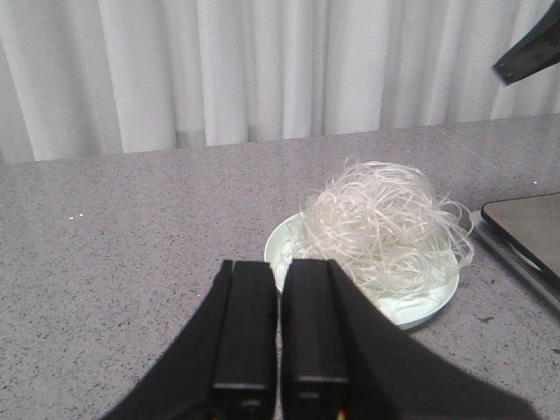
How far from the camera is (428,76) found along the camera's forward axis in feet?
2.450

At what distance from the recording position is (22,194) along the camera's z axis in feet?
1.874

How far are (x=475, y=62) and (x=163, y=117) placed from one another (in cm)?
54.9

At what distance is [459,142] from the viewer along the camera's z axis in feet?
2.317

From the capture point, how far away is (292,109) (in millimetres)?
709

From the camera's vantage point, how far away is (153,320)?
0.374 meters

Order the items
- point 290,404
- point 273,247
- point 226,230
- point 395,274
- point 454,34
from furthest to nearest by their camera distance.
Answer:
point 454,34 > point 226,230 > point 273,247 > point 395,274 > point 290,404

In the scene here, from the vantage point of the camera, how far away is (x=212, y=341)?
0.080 metres

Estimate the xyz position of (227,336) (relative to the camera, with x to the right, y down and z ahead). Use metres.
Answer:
(-0.010, 0.028, 0.083)

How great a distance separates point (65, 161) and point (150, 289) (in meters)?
0.354

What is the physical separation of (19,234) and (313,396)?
0.514 m

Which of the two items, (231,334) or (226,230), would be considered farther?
(226,230)

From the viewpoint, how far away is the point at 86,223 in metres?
0.508

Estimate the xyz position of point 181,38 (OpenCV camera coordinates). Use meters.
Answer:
(-0.151, -0.232, 0.656)

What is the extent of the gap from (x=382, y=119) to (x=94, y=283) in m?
0.552

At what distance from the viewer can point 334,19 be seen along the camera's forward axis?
0.679 m

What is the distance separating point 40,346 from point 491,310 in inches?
14.99

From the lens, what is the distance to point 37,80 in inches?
24.39

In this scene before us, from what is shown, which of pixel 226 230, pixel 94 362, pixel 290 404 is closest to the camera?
pixel 290 404

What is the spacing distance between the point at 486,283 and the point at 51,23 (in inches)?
25.06

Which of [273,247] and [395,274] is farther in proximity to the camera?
[273,247]

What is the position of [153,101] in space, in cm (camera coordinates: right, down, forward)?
(-19.7, -13.9, 66.7)

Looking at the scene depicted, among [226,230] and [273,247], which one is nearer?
[273,247]
